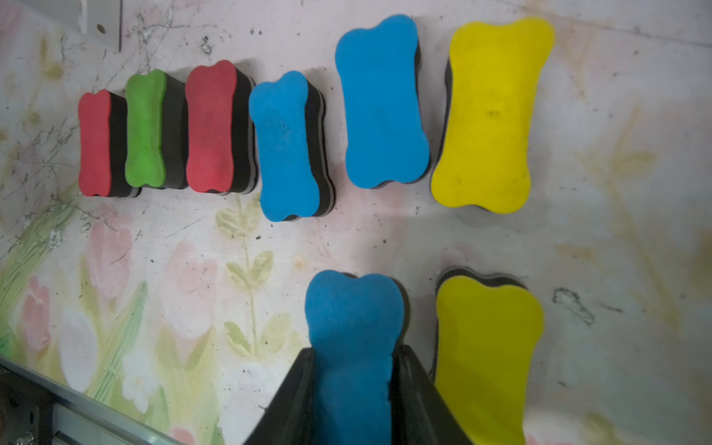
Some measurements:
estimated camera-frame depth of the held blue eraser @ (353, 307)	0.090 metres
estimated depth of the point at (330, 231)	0.144 metres
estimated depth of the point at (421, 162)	0.109 metres
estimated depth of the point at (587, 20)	0.105 metres
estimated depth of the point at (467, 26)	0.101 metres
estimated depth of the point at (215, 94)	0.147 metres
